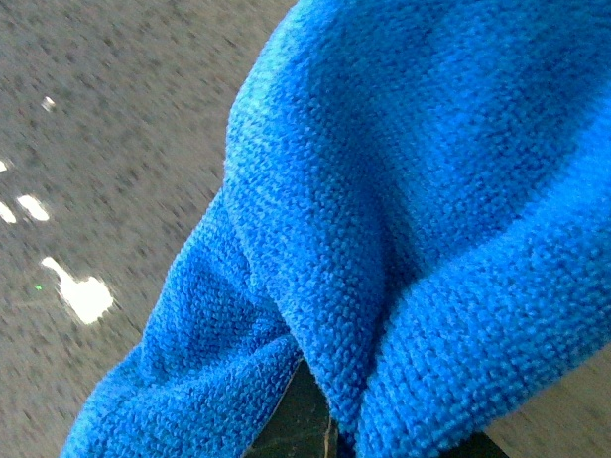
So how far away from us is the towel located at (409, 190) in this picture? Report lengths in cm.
7.7 centimetres

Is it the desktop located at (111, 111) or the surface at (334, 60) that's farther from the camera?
the desktop located at (111, 111)

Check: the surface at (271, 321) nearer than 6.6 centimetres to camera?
no

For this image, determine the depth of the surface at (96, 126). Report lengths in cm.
14.7 centimetres

